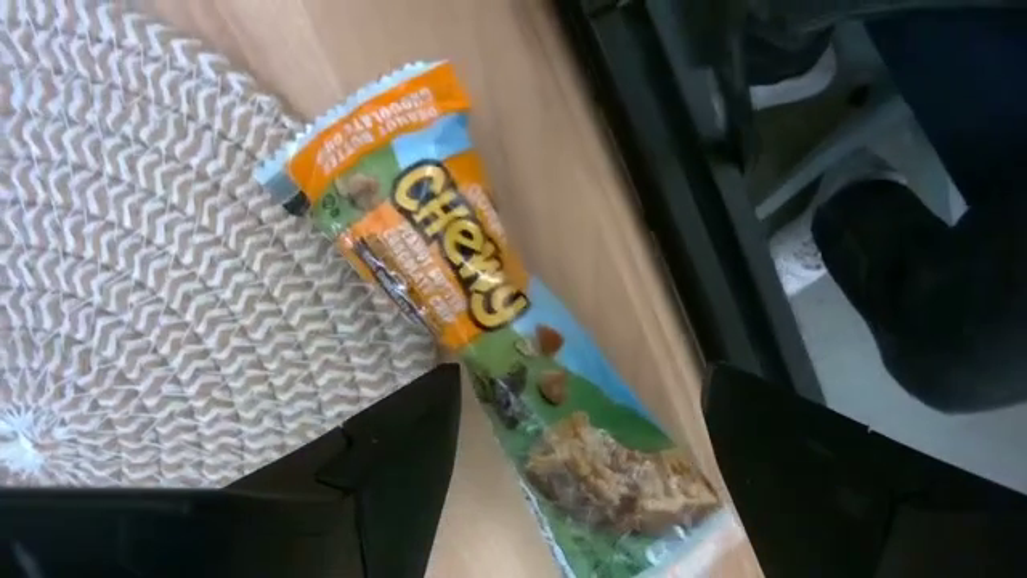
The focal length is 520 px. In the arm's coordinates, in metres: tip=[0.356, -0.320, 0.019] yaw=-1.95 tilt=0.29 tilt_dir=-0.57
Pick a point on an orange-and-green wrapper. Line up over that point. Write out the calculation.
Orange-and-green wrapper: at (483, 323)
Spot straight below the gripper: (548, 354)
Error right in the image ≈ -0.018 m
Error up in the image ≈ 0.012 m
Image right, in the arm's axes = (cos(yaw), sin(yaw)) = (cos(-1.95), sin(-1.95)) = (-0.370, -0.929)
Image up, in the arm's axes = (-sin(yaw), cos(yaw)) = (0.929, -0.370)
Move = error right × image right + error up × image up = -0.018 × (-0.370, -0.929) + 0.012 × (0.929, -0.370) = (0.018, 0.012) m
Goal = tip + move = (0.356, -0.320) + (0.018, 0.012) = (0.374, -0.308) m
Distance to move = √(0.018² + 0.012²) = 0.022 m
Lined up before moving (within 0.02 m)? 0.022 ≥ 0.02, so no
